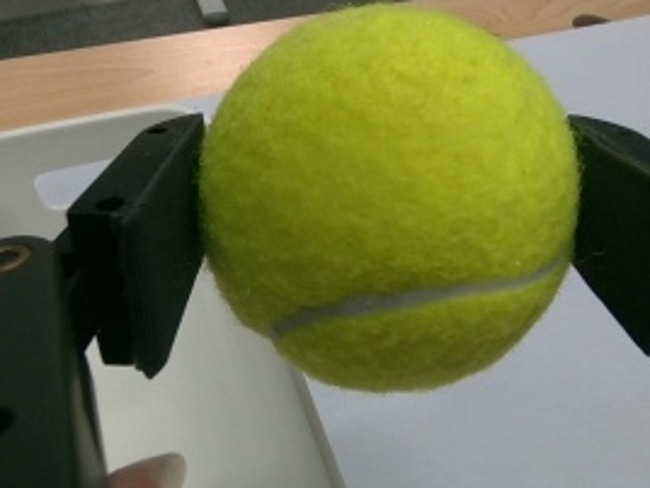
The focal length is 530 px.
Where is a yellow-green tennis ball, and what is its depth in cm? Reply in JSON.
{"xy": [389, 178], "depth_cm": 7.6}
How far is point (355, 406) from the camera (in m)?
0.234
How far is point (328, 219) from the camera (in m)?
0.078
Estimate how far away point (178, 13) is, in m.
1.625
